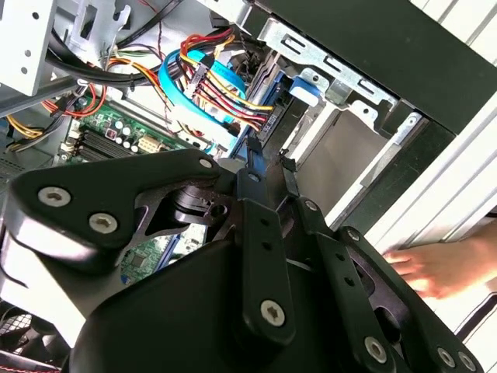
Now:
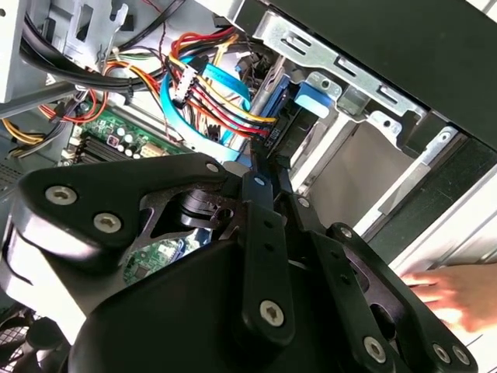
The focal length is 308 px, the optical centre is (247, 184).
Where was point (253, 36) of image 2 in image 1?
[257, 38]
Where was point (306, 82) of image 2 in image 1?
[299, 77]
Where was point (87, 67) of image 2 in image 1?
[88, 63]
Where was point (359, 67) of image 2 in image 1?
[343, 65]
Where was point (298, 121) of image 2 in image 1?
[291, 109]
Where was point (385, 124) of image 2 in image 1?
[364, 111]
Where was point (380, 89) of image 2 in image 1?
[360, 82]
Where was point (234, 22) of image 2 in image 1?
[241, 26]
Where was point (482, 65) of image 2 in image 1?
[438, 63]
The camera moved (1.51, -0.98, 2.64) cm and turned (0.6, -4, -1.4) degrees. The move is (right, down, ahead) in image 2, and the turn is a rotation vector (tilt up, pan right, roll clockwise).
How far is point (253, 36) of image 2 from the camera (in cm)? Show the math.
Match in image 1: (257, 38)
Lens distortion: small
Corrected for the turn = (257, 38) rotated by (-0.6, 4, 1.4) degrees = (282, 42)
Disparity in x = 282 - 253 = 29 px
Pixels from centre = 282 - 247 = 35 px
Depth = (focal length * move right - pixels from centre * move ahead) / disparity = (308 * 1.51 - 35 * 2.64) / 29 = (465.08 - 92.4) / 29 = 372.68 / 29 = 12.9 cm
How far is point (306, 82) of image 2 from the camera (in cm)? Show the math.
Match in image 1: (299, 77)
Lens distortion: small
Corrected for the turn = (299, 77) rotated by (-0.6, 4, 1.4) degrees = (324, 81)
Disparity in x = 324 - 306 = 18 px
Pixels from centre = 324 - 247 = 77 px
Depth = (focal length * move right - pixels from centre * move ahead) / disparity = (308 * 1.51 - 77 * 2.64) / 18 = (465.08 - 203.28) / 18 = 261.8 / 18 = 14.5 cm
